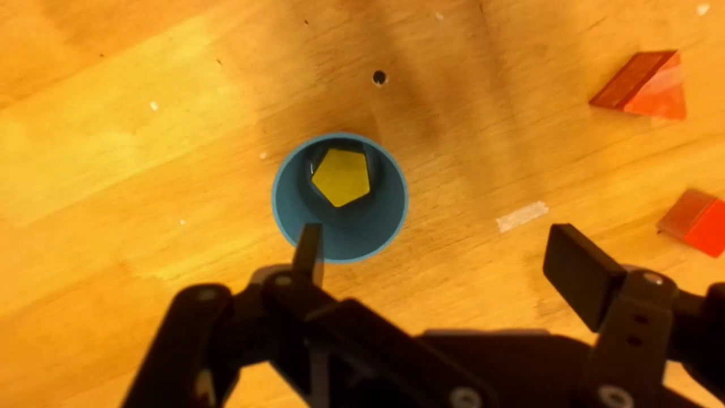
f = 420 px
> Quick one: the yellow block near (340, 177) or pixel (433, 377), which is farther out from the camera?
A) pixel (433, 377) B) the yellow block near (340, 177)
B)
> Which is farther from the spot the photo was taken from, pixel (241, 209) or pixel (659, 75)?
A) pixel (241, 209) B) pixel (659, 75)
A)
> Which would the camera see as farther away: pixel (217, 300) or pixel (102, 212)?
A) pixel (102, 212) B) pixel (217, 300)
A)
> Distance of pixel (165, 347) from the lens?
A) 17.4 cm B) 8.8 cm
B)
> Give me the depth of pixel (510, 71).
A) 30.6 cm B) 11.6 cm C) 18.8 cm D) 7.1 cm
A)
